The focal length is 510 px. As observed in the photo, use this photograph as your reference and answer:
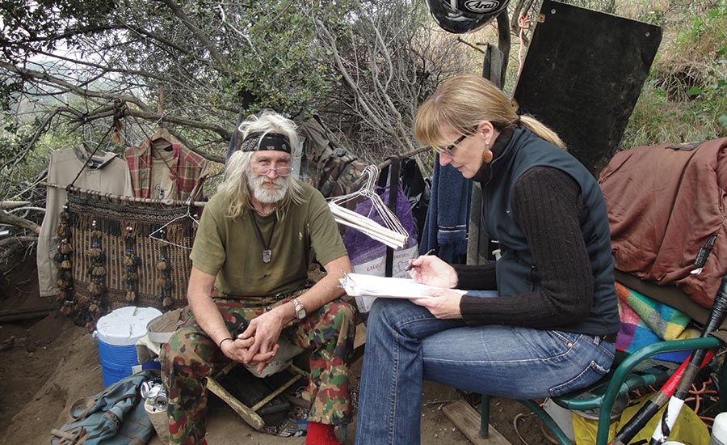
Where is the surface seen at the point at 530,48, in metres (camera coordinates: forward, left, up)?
(2.53, -0.83, 0.86)

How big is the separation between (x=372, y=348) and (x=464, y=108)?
37.9 inches

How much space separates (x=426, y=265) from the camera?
229 centimetres

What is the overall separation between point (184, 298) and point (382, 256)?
5.08 ft

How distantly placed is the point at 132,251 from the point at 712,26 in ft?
16.2

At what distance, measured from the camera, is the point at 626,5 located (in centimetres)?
542

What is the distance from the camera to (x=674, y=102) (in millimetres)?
4309

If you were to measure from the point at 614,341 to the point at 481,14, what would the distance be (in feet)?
4.92

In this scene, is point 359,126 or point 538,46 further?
point 359,126

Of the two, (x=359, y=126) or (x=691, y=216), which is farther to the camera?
(x=359, y=126)

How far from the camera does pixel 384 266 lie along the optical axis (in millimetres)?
3178

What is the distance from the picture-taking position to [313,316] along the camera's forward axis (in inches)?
104

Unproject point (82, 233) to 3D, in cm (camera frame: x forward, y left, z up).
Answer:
(376, 208, -8)

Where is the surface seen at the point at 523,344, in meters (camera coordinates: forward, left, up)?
(1.76, -0.55, -0.42)

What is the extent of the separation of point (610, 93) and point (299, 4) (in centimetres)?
259

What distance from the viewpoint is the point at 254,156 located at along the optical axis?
272 cm

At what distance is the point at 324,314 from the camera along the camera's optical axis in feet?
8.53

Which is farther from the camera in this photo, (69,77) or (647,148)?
(69,77)

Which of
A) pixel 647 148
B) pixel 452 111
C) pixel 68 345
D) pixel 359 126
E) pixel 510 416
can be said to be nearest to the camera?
pixel 452 111

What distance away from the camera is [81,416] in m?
2.76

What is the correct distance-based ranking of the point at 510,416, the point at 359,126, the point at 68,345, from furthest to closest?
the point at 359,126, the point at 68,345, the point at 510,416

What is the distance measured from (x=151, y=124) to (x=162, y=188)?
1.40m

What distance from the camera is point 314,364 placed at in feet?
8.36
